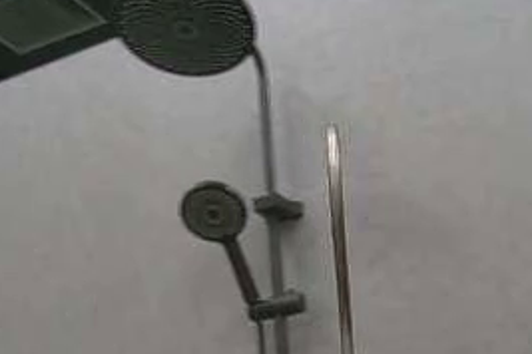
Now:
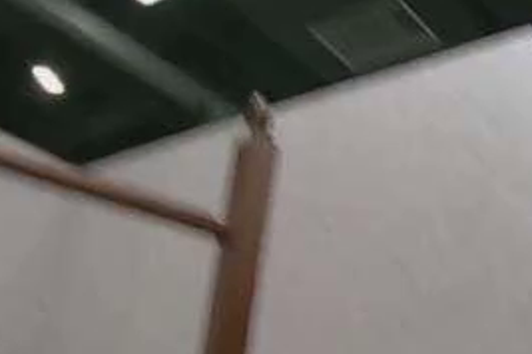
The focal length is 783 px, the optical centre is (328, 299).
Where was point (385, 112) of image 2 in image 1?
[21, 114]
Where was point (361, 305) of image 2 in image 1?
[21, 311]
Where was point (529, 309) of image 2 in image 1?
[173, 294]
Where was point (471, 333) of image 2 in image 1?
[125, 323]
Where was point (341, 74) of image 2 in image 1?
[10, 63]
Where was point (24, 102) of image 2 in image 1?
out of view
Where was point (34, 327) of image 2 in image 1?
out of view
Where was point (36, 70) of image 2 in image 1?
out of view
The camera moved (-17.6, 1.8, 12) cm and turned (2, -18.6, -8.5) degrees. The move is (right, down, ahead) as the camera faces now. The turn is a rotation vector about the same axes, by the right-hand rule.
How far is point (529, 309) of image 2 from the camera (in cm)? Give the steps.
Same point in image 1: (173, 294)
Lens distortion: small
Without the rotation = (173, 294) rotated by (-2, 18.6, 8.5) degrees = (429, 318)
Shift in x = 429 - 529 = -100 px
Pixels from centre = 429 - 328 = 101 px
Depth = (focal length × move right - pixels from centre × move ahead) / shift = (783 × (-17.6) - 101 × 12) / (-100) = (-13780.8 - 1212) / (-100) = -14992.8 / (-100) = 149.9 cm
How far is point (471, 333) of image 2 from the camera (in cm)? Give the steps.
Same point in image 1: (125, 323)
Lens distortion: small
Without the rotation = (125, 323) rotated by (-2, 18.6, 8.5) degrees = (379, 339)
Shift in x = 379 - 471 = -92 px
Pixels from centre = 379 - 328 = 51 px
Depth = (focal length × move right - pixels from centre × move ahead) / shift = (783 × (-17.6) - 51 × 12) / (-92) = (-13780.8 - 612) / (-92) = -14392.8 / (-92) = 156.4 cm
